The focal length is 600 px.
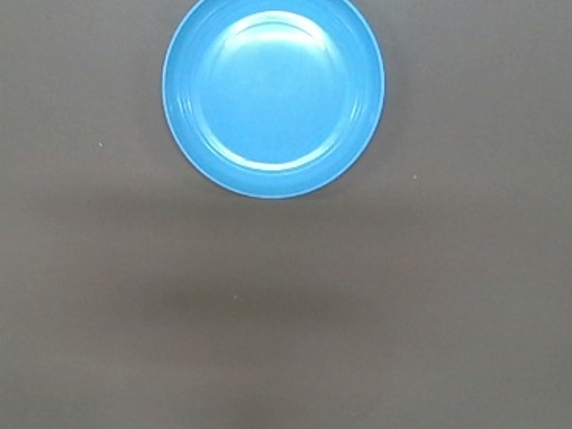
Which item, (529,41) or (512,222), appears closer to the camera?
(529,41)

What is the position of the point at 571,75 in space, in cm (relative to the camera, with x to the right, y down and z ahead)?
(25.7, -12.6, 56.9)

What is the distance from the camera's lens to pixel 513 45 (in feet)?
1.840

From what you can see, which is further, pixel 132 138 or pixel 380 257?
pixel 380 257

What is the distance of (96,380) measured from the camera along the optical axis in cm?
62.4

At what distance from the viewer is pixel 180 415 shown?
2.089 ft

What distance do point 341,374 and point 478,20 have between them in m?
0.366

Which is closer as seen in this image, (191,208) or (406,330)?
(191,208)

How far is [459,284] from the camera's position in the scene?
2.017 ft

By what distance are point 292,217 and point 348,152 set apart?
0.278 feet

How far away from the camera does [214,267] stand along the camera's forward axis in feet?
1.966

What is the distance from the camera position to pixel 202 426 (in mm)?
641

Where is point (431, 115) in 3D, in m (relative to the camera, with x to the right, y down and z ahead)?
(0.134, -0.092, 0.573)

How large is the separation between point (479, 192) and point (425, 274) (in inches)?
3.74

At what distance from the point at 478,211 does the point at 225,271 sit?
9.96 inches

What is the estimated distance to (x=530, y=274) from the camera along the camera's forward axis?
61.6cm

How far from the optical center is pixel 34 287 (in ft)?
1.960

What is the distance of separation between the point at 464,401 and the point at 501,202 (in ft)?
0.712

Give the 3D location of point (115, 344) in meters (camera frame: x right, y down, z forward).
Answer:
(-0.179, 0.137, 0.615)

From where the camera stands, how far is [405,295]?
615mm

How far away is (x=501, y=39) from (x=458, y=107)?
2.71 inches
